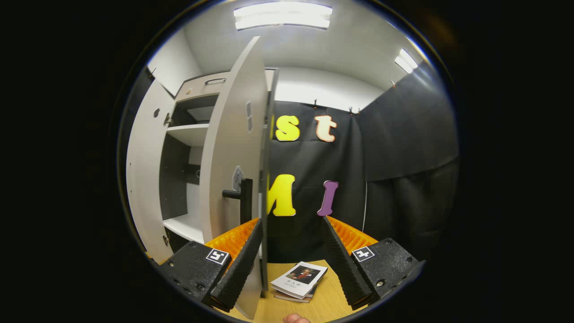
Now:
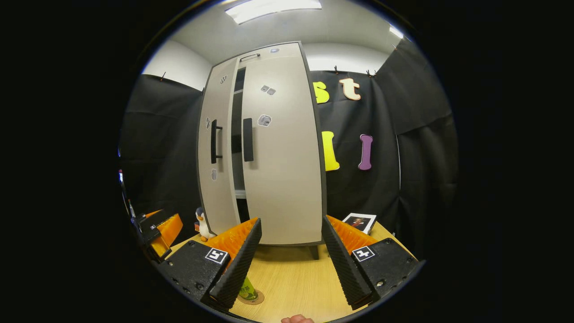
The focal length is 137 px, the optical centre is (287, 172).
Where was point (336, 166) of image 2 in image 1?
[292, 212]
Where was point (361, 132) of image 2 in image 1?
[326, 177]
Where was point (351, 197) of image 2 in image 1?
[304, 241]
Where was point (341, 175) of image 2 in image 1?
[296, 220]
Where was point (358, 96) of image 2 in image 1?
[332, 137]
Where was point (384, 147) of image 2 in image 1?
[349, 194]
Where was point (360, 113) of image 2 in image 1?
[329, 157]
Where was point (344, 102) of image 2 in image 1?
[315, 142]
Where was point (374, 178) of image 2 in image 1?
hidden
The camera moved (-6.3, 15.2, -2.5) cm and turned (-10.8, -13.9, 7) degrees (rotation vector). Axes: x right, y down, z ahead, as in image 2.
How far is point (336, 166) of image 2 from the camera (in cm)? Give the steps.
In image 1: (292, 212)
Lens distortion: too large to triangulate
Estimated depth ≈ 83.4 cm
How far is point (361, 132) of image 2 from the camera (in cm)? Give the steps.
In image 1: (326, 177)
Lens distortion: too large to triangulate
Estimated depth ≈ 77.8 cm
